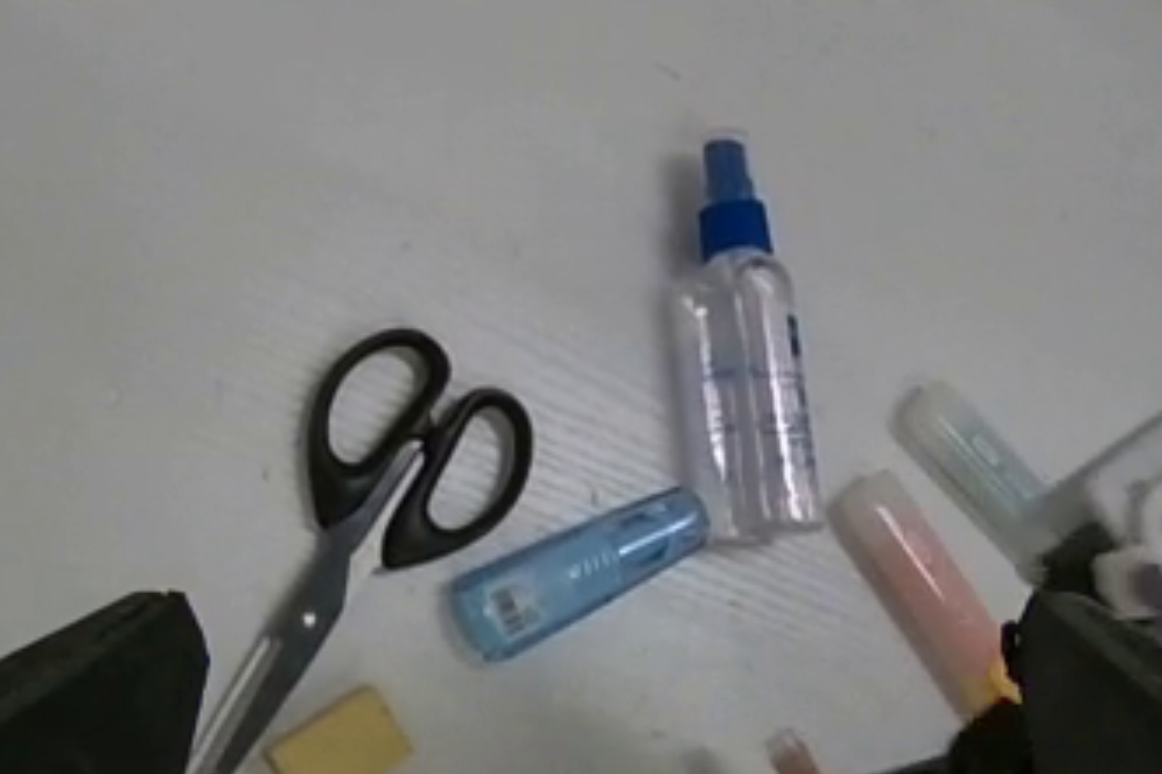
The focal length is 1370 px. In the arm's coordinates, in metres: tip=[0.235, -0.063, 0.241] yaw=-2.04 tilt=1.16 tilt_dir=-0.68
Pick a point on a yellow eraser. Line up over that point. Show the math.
Yellow eraser: pixel (344, 747)
Where the gripper would land: (237, 716)
Offset right in the picture ≈ 0.026 m
Offset up in the picture ≈ -0.008 m
Picture right, in the arm's axes = (cos(yaw), sin(yaw)) = (cos(-2.04), sin(-2.04)) = (-0.452, -0.892)
Picture up, in the arm's axes = (-sin(yaw), cos(yaw)) = (0.892, -0.452)
Move = offset right · picture right + offset up · picture up = 0.026 · (-0.452, -0.892) + (-0.008) · (0.892, -0.452) = (-0.019, -0.020) m
Goal = tip + move = (0.235, -0.063) + (-0.019, -0.020) = (0.216, -0.083) m
Length of the move = √((-0.019)² + (-0.020)²) = 0.028 m
Lined up already (within 0.02 m)? 0.028 ≥ 0.02, so no
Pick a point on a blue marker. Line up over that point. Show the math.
Blue marker: pixel (530, 593)
Where the gripper would land: (237, 716)
Offset right in the picture ≈ 0.076 m
Offset up in the picture ≈ 0.035 m
Picture right, in the arm's axes = (cos(yaw), sin(yaw)) = (cos(-2.04), sin(-2.04)) = (-0.452, -0.892)
Picture up, in the arm's axes = (-sin(yaw), cos(yaw)) = (0.892, -0.452)
Move = offset right · picture right + offset up · picture up = 0.076 · (-0.452, -0.892) + 0.035 · (0.892, -0.452) = (-0.003, -0.084) m
Goal = tip + move = (0.235, -0.063) + (-0.003, -0.084) = (0.232, -0.147) m
Length of the move = √((-0.003)² + (-0.084)²) = 0.084 m
Lined up already (within 0.02 m)? 0.084 ≥ 0.02, so no
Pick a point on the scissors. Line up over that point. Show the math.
Scissors: pixel (351, 488)
Where the gripper would land: (237, 716)
Offset right in the picture ≈ 0.026 m
Offset up in the picture ≈ 0.061 m
Picture right, in the arm's axes = (cos(yaw), sin(yaw)) = (cos(-2.04), sin(-2.04)) = (-0.452, -0.892)
Picture up, in the arm's axes = (-sin(yaw), cos(yaw)) = (0.892, -0.452)
Move = offset right · picture right + offset up · picture up = 0.026 · (-0.452, -0.892) + 0.061 · (0.892, -0.452) = (0.043, -0.051) m
Goal = tip + move = (0.235, -0.063) + (0.043, -0.051) = (0.278, -0.114) m
Length of the move = √(0.043² + (-0.051)²) = 0.067 m
Lined up already (within 0.02 m)? 0.067 ≥ 0.02, so no
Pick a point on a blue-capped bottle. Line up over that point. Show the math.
Blue-capped bottle: pixel (747, 436)
Where the gripper would land: (237, 716)
Offset right in the picture ≈ 0.143 m
Offset up in the picture ≈ 0.086 m
Picture right, in the arm's axes = (cos(yaw), sin(yaw)) = (cos(-2.04), sin(-2.04)) = (-0.452, -0.892)
Picture up, in the arm's axes = (-sin(yaw), cos(yaw)) = (0.892, -0.452)
Move = offset right · picture right + offset up · picture up = 0.143 · (-0.452, -0.892) + 0.086 · (0.892, -0.452) = (0.012, -0.166) m
Goal = tip + move = (0.235, -0.063) + (0.012, -0.166) = (0.247, -0.229) m
Length of the move = √(0.012² + (-0.166)²) = 0.166 m
Lined up already (within 0.02 m)? 0.166 ≥ 0.02, so no
